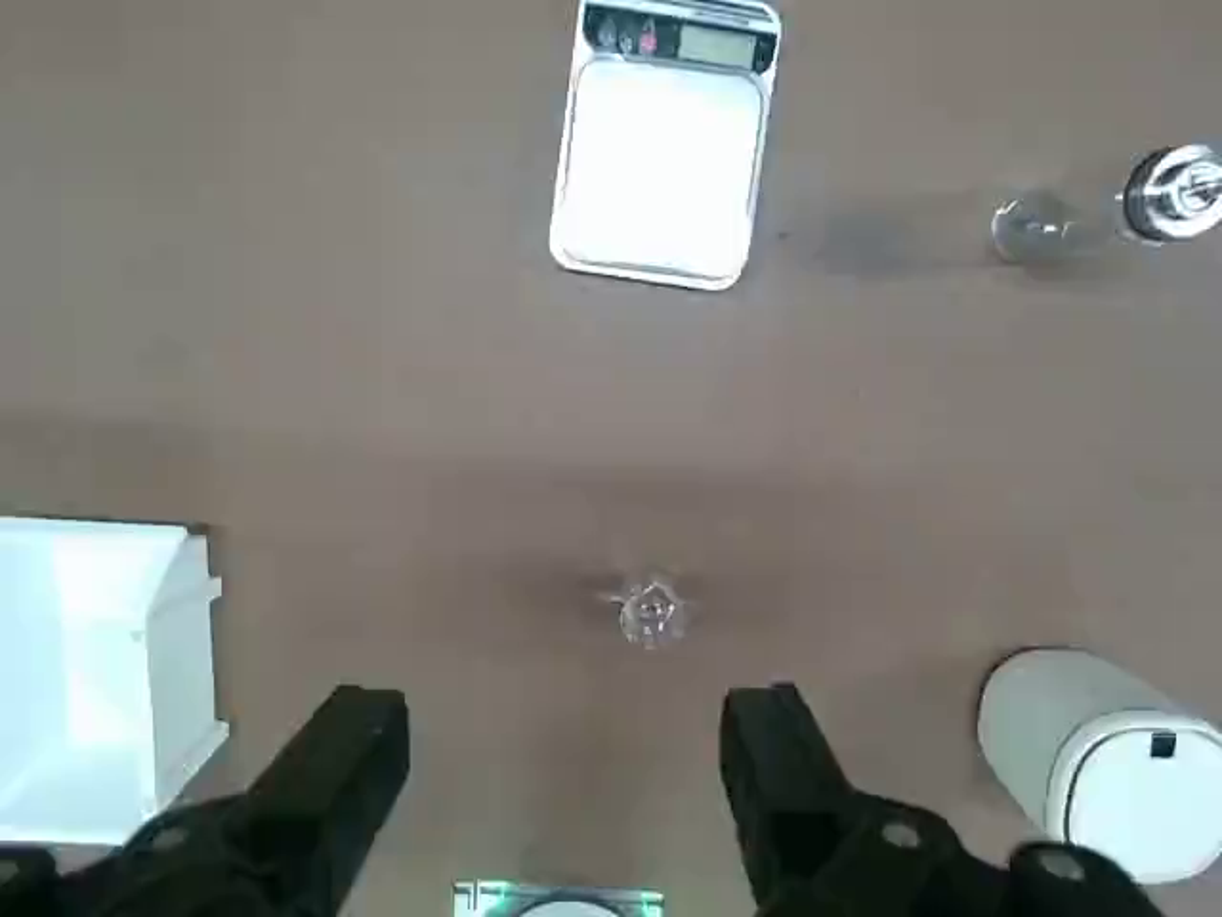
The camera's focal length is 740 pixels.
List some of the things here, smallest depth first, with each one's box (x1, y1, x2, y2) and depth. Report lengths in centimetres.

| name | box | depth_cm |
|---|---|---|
| clear glass bottle | [991, 143, 1222, 266] | 41.7 |
| white cylindrical container | [978, 650, 1222, 885] | 51.9 |
| white digital scale | [550, 0, 781, 290] | 53.3 |
| clear glass bottle | [603, 573, 689, 650] | 64.2 |
| white plastic bin | [0, 518, 227, 844] | 64.8 |

